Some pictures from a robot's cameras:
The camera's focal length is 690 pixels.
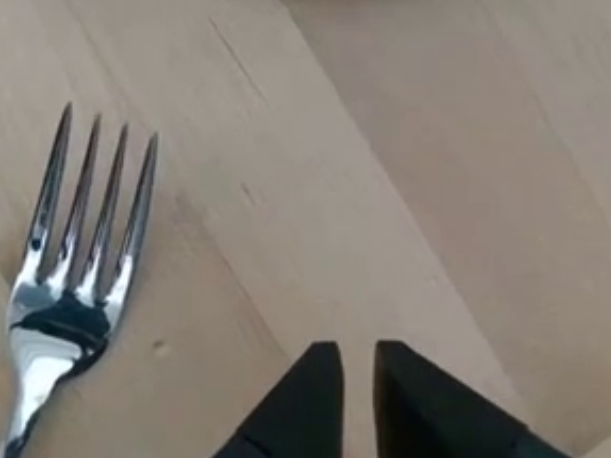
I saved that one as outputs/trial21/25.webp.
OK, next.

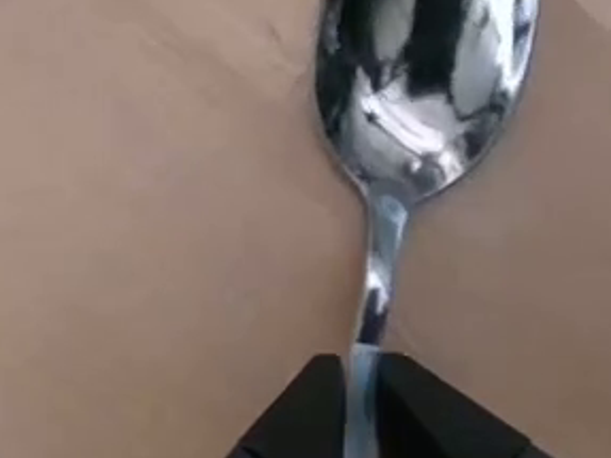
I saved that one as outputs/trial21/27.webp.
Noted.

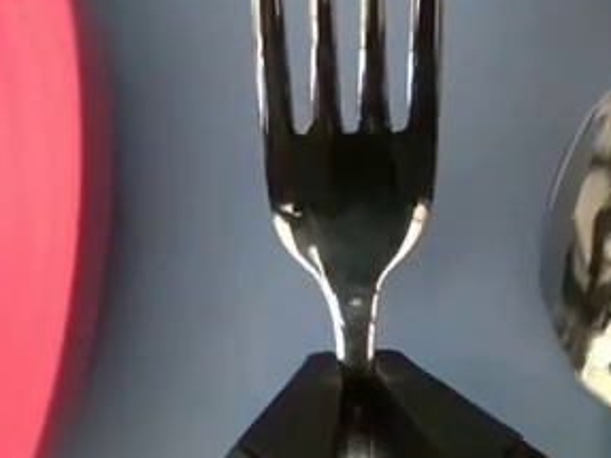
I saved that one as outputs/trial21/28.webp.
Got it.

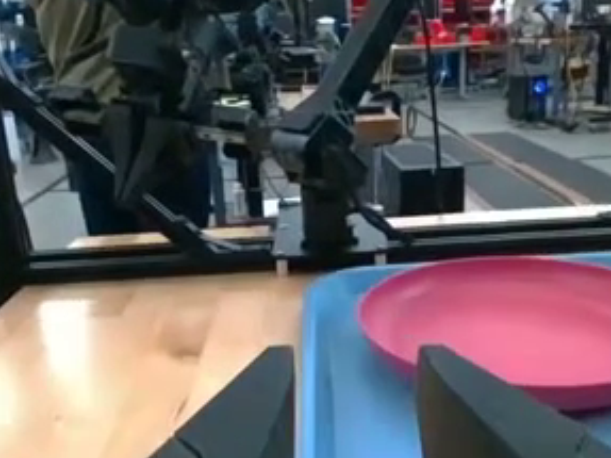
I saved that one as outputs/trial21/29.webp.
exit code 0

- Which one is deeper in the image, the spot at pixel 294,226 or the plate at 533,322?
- The spot at pixel 294,226.
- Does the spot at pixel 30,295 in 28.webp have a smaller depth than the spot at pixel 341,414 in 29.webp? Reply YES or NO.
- YES.
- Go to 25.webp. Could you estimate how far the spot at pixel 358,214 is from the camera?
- ~17.4 centimetres.
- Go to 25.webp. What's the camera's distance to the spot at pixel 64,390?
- ~16.0 centimetres.
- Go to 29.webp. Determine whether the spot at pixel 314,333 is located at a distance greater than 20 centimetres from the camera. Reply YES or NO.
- YES.
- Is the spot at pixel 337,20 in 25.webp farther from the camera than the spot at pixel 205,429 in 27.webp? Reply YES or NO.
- YES.
